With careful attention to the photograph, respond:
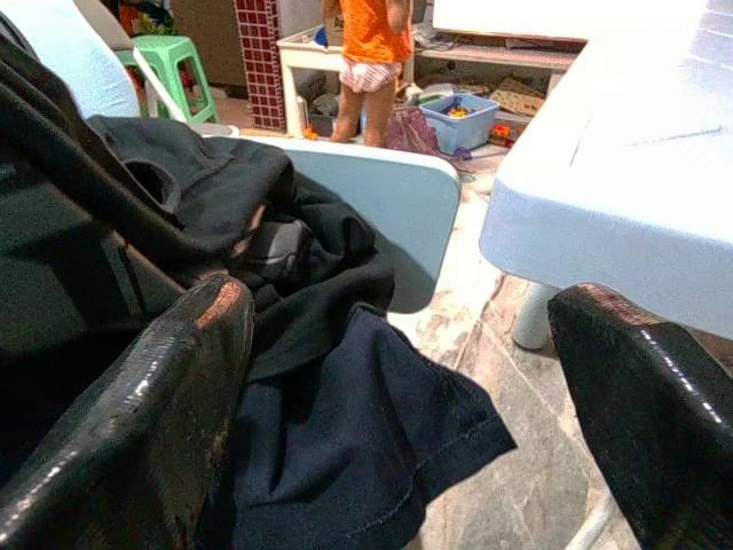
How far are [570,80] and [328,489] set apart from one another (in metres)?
0.291

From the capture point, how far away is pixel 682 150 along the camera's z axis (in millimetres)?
216

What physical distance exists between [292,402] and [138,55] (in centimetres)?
116.1

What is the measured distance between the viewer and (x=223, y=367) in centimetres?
8.3

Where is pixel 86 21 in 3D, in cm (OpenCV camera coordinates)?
(-60.1, -53.5, 100.9)

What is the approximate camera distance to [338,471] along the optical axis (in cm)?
22.7

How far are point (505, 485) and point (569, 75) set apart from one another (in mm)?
720

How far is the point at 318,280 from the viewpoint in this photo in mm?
340

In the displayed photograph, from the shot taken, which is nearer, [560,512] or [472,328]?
[560,512]

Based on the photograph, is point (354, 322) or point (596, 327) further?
point (354, 322)

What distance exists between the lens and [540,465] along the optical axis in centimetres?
83.7

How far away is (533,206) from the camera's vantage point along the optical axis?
0.183 m

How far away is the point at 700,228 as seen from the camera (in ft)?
0.540

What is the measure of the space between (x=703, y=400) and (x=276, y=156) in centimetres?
33.9

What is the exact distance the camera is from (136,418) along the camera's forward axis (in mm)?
58

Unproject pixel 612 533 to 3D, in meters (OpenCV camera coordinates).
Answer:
(0.403, 0.431, 0.753)

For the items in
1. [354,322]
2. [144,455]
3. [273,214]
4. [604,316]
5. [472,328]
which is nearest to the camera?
[144,455]
